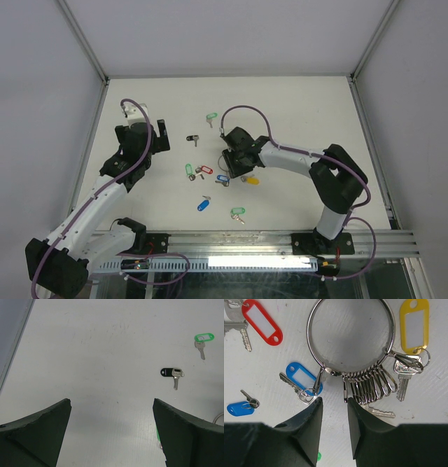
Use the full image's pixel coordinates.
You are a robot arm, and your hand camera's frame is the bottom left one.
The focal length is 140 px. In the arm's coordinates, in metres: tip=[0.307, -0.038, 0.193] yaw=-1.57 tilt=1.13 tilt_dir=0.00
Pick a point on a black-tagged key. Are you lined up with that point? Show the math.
Black-tagged key: at (168, 372)
Spot straight below the gripper: (113, 411)
Gap right in the image ≈ 0.133 m
Gap up in the image ≈ 0.092 m
Image right, in the arm's axes = (cos(yaw), sin(yaw)) = (cos(-1.57), sin(-1.57)) = (0.001, -1.000)
Image up, in the arm's axes = (-sin(yaw), cos(yaw)) = (1.000, 0.001)
Move = gap right · image right + gap up · image up = 0.133 · (0.001, -1.000) + 0.092 · (1.000, 0.001) = (0.092, -0.133) m
Target = tip + move = (0.307, -0.038) + (0.092, -0.133) = (0.399, -0.171) m
Distance to move = √(0.092² + (-0.133)²) = 0.162 m
Lined up (within 0.02 m)? 0.162 ≥ 0.02, so no
